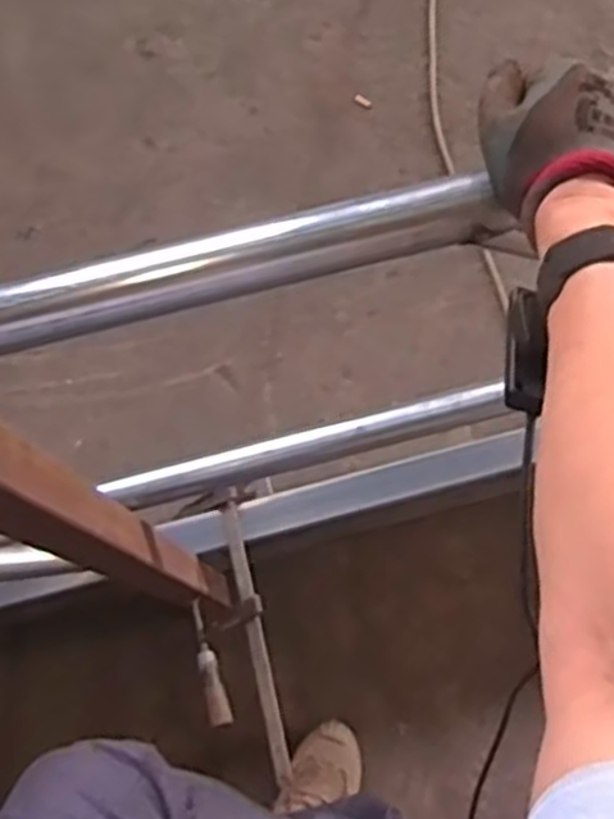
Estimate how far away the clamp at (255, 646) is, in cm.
117.5
